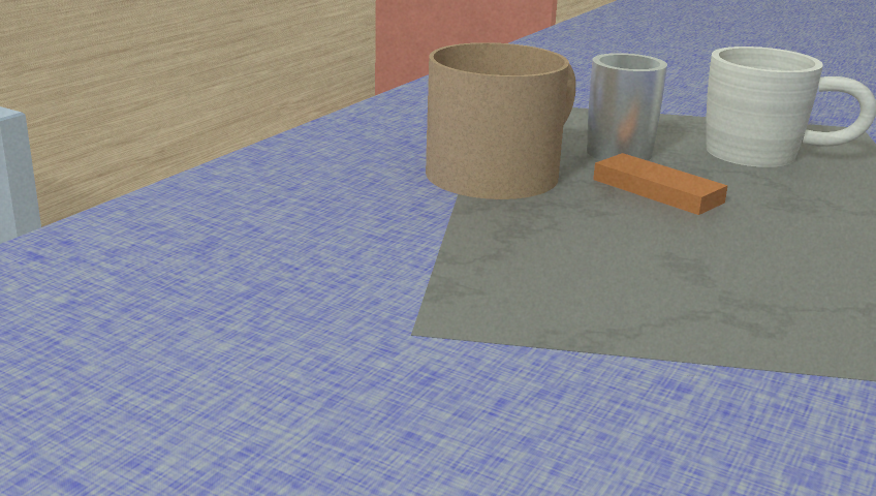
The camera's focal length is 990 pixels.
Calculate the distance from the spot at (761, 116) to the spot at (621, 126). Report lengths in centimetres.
9.3

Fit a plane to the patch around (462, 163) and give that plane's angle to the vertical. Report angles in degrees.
0

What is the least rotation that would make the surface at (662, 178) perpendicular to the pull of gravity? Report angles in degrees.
1

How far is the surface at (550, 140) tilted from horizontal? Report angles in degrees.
90

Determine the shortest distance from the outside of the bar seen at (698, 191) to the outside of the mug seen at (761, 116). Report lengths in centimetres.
6.9

